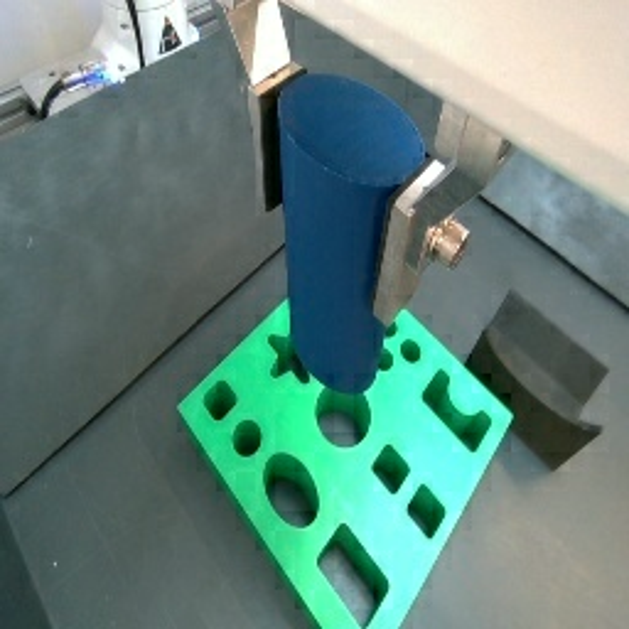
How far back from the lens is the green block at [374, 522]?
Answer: Around 0.325 m.
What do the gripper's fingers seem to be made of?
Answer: They seem to be made mostly of metal.
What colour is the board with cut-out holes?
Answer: Bright green
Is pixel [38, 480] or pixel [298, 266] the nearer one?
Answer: Pixel [298, 266].
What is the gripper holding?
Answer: It is holding a blue oval cylinder.
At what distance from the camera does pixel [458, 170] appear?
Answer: Around 0.107 m.
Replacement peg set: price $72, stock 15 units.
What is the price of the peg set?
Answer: $72
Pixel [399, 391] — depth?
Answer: Around 0.382 m.
